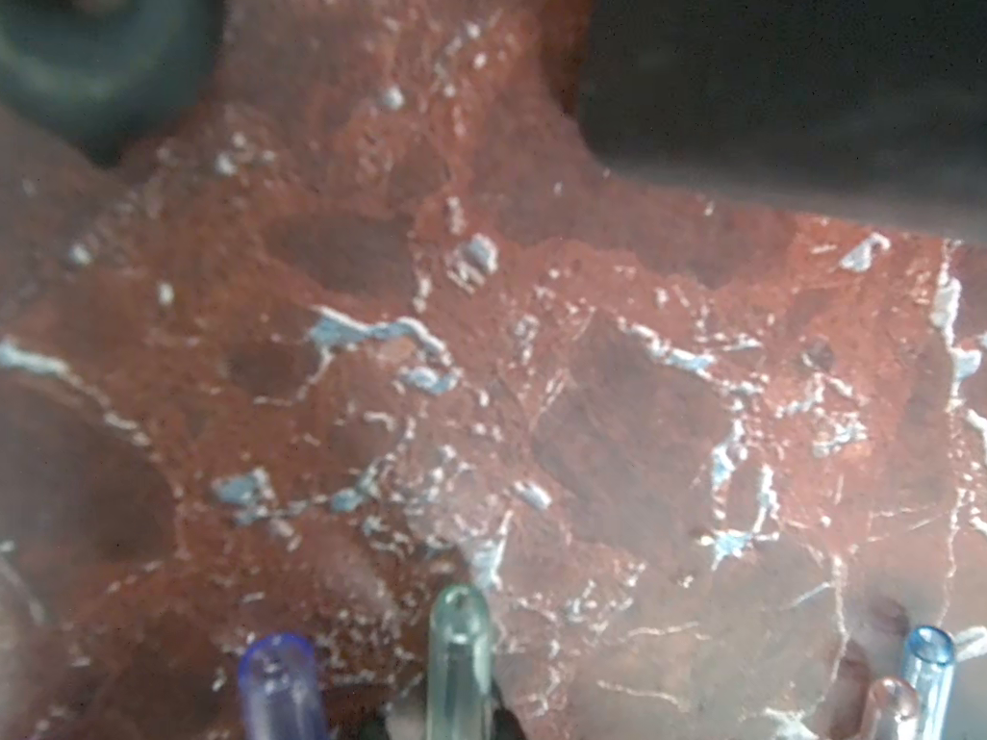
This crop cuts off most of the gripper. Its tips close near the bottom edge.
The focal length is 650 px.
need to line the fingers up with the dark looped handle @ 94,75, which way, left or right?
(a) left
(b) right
a
